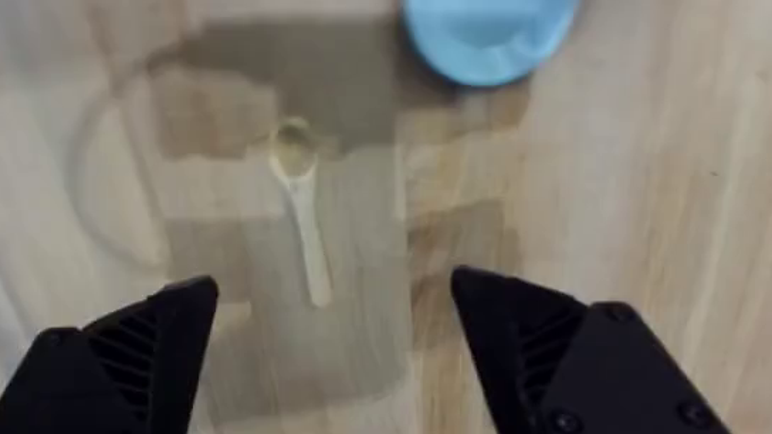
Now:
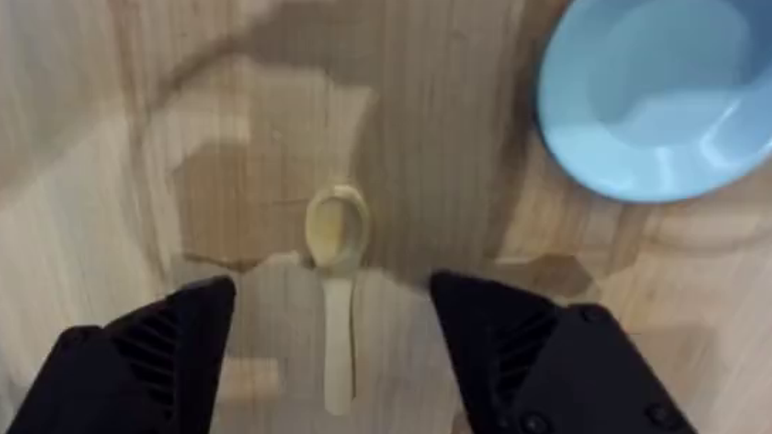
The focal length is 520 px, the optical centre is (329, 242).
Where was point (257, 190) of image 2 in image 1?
[229, 140]
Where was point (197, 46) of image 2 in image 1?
[165, 37]
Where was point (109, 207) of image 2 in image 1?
[114, 180]
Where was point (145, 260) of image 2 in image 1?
[150, 218]
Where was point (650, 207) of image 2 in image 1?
[504, 91]
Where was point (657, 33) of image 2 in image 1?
out of view
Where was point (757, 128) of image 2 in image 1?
[551, 21]
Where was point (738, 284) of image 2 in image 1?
[573, 133]
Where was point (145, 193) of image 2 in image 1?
[141, 162]
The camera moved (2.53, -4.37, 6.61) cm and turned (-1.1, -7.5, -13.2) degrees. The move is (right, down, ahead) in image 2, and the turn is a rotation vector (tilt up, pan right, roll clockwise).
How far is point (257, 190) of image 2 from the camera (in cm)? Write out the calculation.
Match in image 1: (229, 140)
Lens distortion: small
Without the rotation = (229, 140) rotated by (1.1, 7.5, 13.2) degrees = (324, 119)
Parallax in y = 119 - 190 = -71 px
Pixels from centre = 119 - 242 = -123 px
Depth = (focal length * move down - pixels from centre * move ahead) / parallax = (520 * (-4.37) - (-123) * 6.61) / (-71) = (-2272.4 - (-813.03)) / (-71) = -1459.37 / (-71) = 20.6 cm
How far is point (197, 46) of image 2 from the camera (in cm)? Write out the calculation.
Match in image 1: (165, 37)
Lens distortion: small
Without the rotation = (165, 37) rotated by (1.1, 7.5, 13.2) degrees = (286, 7)
Parallax in x = 286 - 197 = 89 px
Pixels from centre = 286 - 329 = -43 px
Depth = (focal length * move right - pixels from centre * move ahead) / parallax = (520 * 2.53 - (-43) * 6.61) / 89 = (1315.6 - (-284.23)) / 89 = 1599.83 / 89 = 18.0 cm
